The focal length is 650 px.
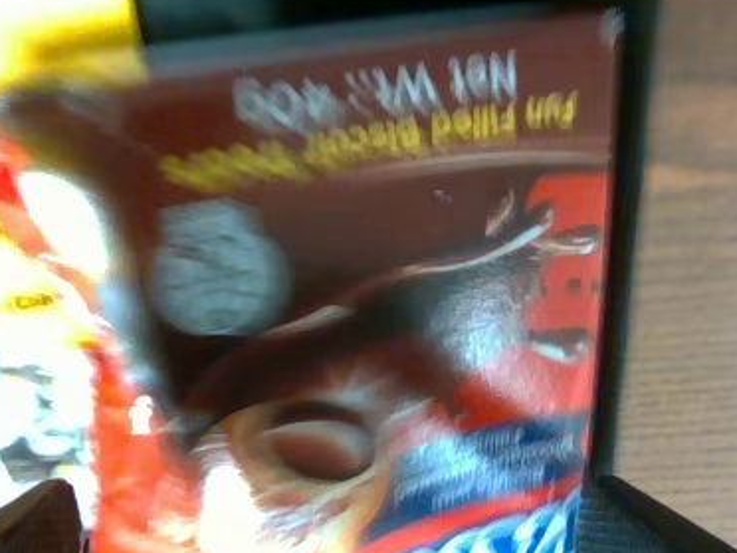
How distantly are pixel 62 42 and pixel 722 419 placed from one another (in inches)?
7.98

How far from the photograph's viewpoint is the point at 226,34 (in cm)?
14.5

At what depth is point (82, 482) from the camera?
163 millimetres

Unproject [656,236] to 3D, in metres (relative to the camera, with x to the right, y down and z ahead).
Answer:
(0.074, -0.010, 0.171)

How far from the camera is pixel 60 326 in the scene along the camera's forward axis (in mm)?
143

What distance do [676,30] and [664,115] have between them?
0.019 m

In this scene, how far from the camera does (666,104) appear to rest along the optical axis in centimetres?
15.9

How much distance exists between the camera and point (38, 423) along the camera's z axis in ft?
0.501

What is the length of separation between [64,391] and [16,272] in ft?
0.110

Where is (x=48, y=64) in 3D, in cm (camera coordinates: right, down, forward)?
(-7.0, -4.7, 13.7)

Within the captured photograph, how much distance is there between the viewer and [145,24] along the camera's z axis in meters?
0.143

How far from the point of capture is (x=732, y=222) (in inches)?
6.75

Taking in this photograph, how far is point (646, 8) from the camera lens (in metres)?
0.151

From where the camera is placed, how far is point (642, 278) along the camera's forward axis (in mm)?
176

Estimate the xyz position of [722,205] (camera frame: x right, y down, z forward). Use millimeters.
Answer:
(89, -18, 169)

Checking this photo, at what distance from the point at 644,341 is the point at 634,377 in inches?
0.45
